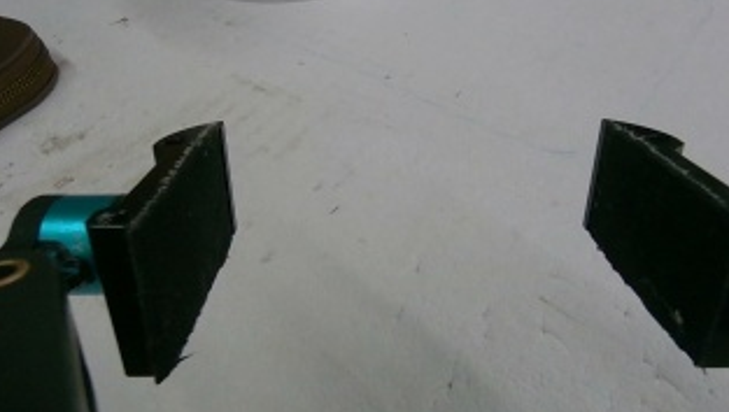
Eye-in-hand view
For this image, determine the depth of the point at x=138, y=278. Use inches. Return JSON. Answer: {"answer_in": 2.8}
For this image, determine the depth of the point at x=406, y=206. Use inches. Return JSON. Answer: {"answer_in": 7.8}
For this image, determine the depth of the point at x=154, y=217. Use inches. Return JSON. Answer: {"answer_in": 3.0}
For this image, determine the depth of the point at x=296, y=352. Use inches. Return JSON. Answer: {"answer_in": 6.5}
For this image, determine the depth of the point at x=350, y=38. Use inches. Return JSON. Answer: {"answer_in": 11.1}
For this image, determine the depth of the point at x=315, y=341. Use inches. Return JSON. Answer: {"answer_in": 6.6}
